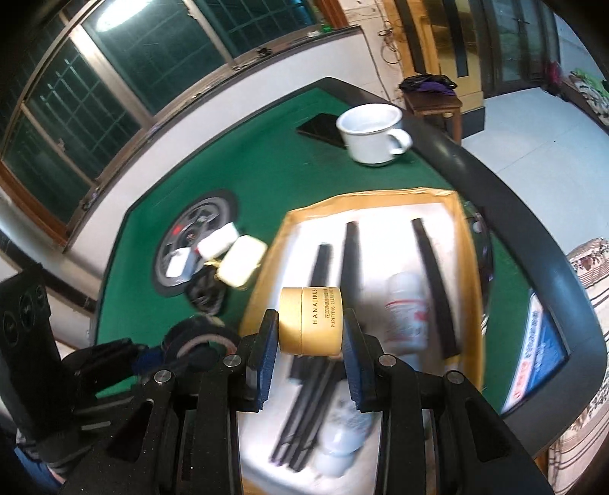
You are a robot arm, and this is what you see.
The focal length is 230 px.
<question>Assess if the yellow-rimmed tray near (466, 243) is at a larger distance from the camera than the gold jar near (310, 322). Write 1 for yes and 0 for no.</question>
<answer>1</answer>
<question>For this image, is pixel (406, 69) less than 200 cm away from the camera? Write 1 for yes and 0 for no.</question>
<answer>1</answer>
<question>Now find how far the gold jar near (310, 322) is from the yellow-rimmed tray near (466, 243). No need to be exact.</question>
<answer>14 cm</answer>
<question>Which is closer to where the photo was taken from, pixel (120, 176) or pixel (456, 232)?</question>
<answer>Pixel (456, 232)</answer>
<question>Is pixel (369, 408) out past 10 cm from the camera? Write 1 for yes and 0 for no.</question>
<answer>0</answer>
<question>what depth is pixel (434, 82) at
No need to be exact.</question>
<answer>76 cm</answer>
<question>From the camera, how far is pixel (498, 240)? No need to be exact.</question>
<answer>18 cm</answer>
